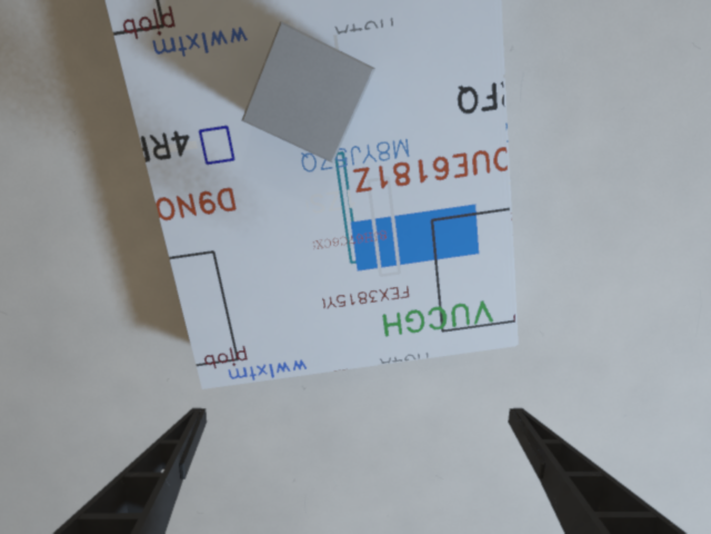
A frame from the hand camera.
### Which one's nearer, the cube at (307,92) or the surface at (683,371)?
Should be the cube at (307,92).

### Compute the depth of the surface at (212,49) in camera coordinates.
The depth is 7.6 inches.

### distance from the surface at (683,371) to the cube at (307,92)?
Approximately 9.2 inches.

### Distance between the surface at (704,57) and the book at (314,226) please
It's about 7.0 inches.

